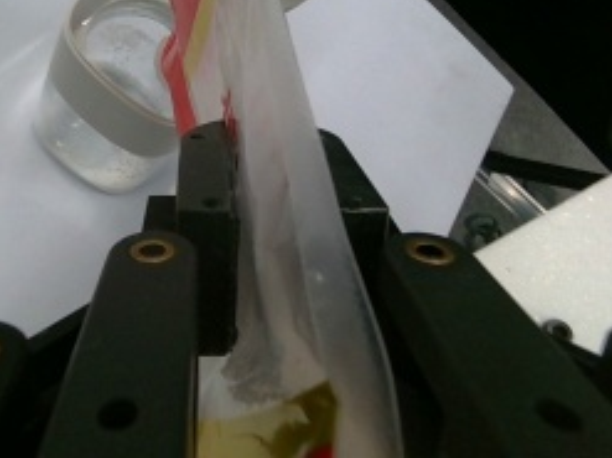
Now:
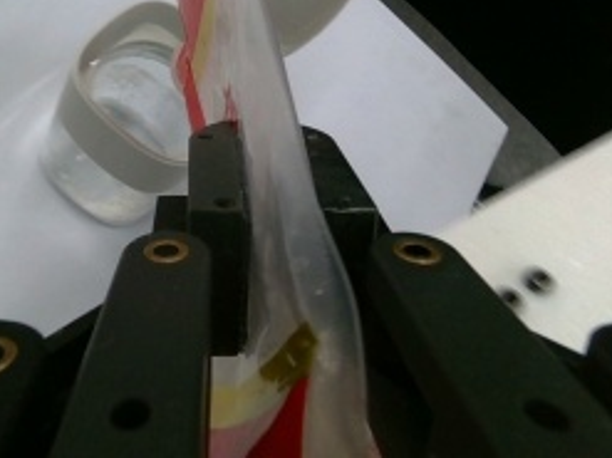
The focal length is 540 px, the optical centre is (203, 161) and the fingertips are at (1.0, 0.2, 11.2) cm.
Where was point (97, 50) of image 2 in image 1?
[89, 9]
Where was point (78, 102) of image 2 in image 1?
[71, 63]
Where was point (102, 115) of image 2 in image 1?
[98, 76]
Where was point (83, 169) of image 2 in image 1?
[78, 136]
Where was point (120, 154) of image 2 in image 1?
[118, 118]
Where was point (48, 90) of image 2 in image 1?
[39, 52]
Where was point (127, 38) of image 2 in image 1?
out of view
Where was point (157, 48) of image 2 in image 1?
[153, 5]
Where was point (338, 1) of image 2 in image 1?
out of view
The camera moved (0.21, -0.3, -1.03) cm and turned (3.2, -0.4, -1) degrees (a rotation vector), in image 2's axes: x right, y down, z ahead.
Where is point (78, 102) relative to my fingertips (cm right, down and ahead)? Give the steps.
Same point in image 1: (71, 63)
Lens distortion: small
With the camera's turn undone = (71, 63) rotated by (-3.2, 0.4, 1) degrees = (78, 92)
Parallax in y = 92 - 102 = -10 px
Pixels from centre = 92 - 161 = -69 px
Depth = (focal length * move down - pixels from centre * move ahead) / parallax = (540 * (-0.3) - (-69) * (-1.03)) / (-10) = (-162 - 71.07) / (-10) = -233.07 / (-10) = 23.3 cm
Right of the camera = (x - centre x) * depth / focal length = (78 - 203) * 23.3 / 540 = -5.4 cm
Down from the camera = (y - centre y) * depth / focal length = (102 - 161) * 23.3 / 540 = -2.5 cm
From the fingertips = (right, down, depth) - fingertips = (-5.4, -2.5, 23.3) - (1.0, 0.2, 11.2) = (-6.4, -2.7, 12.1) cm
Between the fingers? no
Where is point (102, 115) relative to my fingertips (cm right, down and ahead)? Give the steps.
Same point in image 1: (98, 76)
Lens distortion: small
With the camera's turn undone = (98, 76) rotated by (-3.2, 0.4, 1) degrees = (104, 105)
Parallax in y = 105 - 115 = -10 px
Pixels from centre = 105 - 161 = -56 px
Depth = (focal length * move down - pixels from centre * move ahead) / parallax = (540 * (-0.3) - (-56) * (-1.03)) / (-10) = (-162 - 57.68) / (-10) = -219.68 / (-10) = 22.0 cm
Right of the camera = (x - centre x) * depth / focal length = (102 - 203) * 22.0 / 540 = -4.1 cm
Down from the camera = (y - centre y) * depth / focal length = (115 - 161) * 22.0 / 540 = -1.9 cm
From the fingertips = (right, down, depth) - fingertips = (-4.1, -1.9, 22.0) - (1.0, 0.2, 11.2) = (-5.1, -2.1, 10.8) cm
Between the fingers? no
